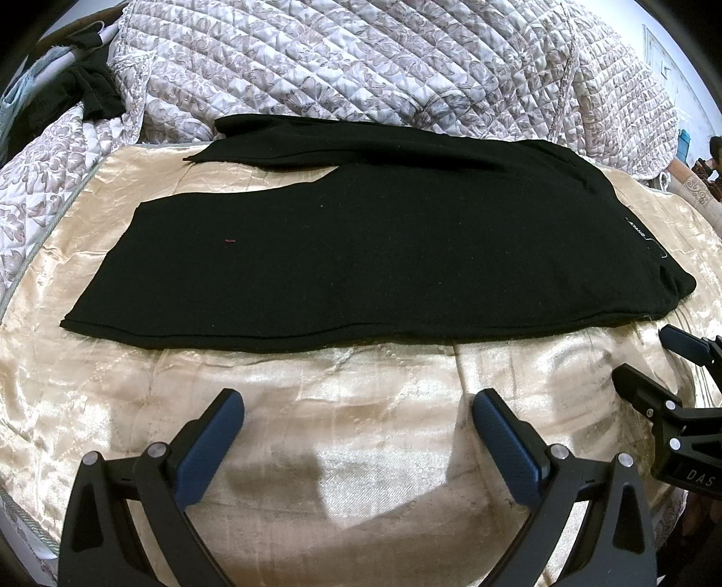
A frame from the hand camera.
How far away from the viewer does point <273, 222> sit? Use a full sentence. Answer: From where the picture was taken, point <273, 222> is about 18.8 cm away.
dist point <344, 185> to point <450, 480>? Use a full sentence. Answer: The distance from point <344, 185> to point <450, 480> is 21.6 cm.
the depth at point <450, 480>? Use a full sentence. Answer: Looking through the camera, point <450, 480> is about 8.5 cm away.
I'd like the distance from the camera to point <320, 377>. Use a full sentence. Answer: Measured from the camera, point <320, 377> is 11.5 cm away.
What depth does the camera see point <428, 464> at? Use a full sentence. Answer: Relative to the camera, point <428, 464> sits at a depth of 9.0 cm.
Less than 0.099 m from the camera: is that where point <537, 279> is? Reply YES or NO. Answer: NO
